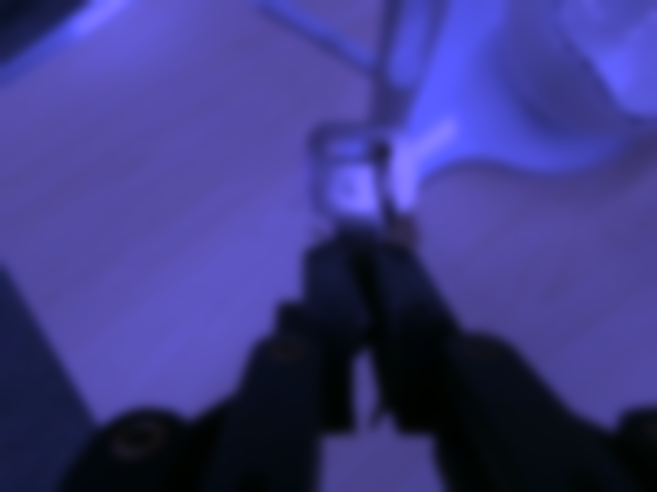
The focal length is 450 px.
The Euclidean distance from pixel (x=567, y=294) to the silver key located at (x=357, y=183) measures 237 mm.
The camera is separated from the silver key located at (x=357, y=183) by 117 mm.
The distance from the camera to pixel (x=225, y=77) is 330 mm.
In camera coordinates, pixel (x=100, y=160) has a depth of 325 mm.
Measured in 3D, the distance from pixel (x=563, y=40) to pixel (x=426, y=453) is 248 mm.
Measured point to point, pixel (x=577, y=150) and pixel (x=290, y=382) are 302 mm apart.
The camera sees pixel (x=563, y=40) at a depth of 223 mm.
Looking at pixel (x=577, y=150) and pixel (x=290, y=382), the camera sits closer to pixel (x=290, y=382).
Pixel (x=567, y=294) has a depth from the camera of 295 mm.
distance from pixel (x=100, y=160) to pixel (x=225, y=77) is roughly 112 mm
